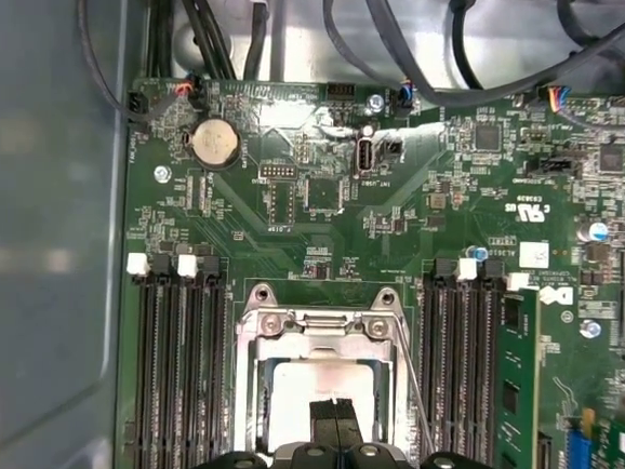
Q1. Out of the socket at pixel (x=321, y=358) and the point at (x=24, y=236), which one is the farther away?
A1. The socket at pixel (x=321, y=358).

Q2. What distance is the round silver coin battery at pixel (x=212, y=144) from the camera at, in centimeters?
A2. 18.7 cm.

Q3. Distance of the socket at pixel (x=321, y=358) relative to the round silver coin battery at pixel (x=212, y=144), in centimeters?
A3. 10.4 cm.

